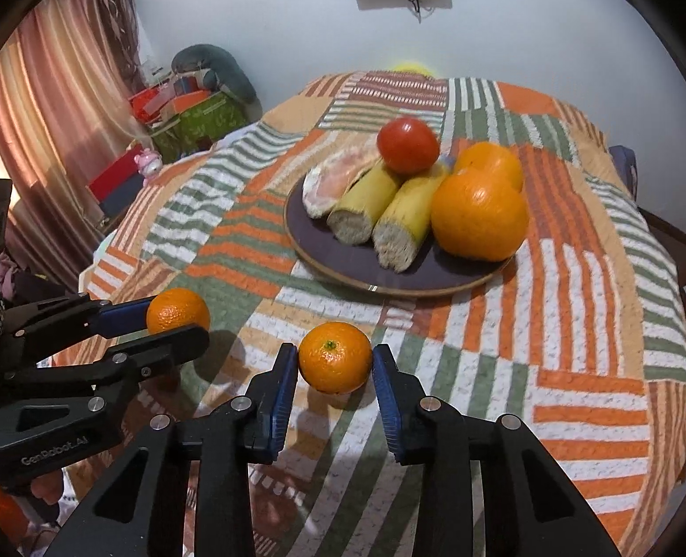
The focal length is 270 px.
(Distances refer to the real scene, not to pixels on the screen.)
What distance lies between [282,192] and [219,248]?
3.46 inches

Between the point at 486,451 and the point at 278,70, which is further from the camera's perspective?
the point at 278,70

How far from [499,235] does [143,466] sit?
18.7cm

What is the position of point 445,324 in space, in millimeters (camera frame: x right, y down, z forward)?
(63, 28, 158)

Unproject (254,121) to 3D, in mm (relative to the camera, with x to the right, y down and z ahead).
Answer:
(-532, -979, 1424)

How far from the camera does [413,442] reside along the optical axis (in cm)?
6.5

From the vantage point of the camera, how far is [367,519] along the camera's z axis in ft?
0.305

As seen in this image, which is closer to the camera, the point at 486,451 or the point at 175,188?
the point at 486,451

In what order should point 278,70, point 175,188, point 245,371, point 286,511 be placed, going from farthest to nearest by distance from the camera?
point 278,70 > point 175,188 > point 245,371 > point 286,511

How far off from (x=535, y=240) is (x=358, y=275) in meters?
0.152

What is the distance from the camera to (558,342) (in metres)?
0.134

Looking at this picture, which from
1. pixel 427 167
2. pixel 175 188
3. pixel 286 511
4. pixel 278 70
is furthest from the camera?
pixel 278 70

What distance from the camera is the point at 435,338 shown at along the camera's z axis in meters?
0.152

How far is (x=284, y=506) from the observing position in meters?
0.098

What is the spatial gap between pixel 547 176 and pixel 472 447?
12.31 inches

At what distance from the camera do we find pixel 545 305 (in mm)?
151

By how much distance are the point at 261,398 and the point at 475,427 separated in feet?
0.221

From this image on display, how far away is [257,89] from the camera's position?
4.071 ft

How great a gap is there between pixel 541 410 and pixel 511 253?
9.8 cm

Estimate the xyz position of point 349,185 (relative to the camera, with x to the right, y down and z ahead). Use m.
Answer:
(0.006, -0.077, 0.218)

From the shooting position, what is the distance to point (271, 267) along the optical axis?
20.7 centimetres

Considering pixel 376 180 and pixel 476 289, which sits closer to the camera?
pixel 476 289

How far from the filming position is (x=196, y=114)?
3.552 feet
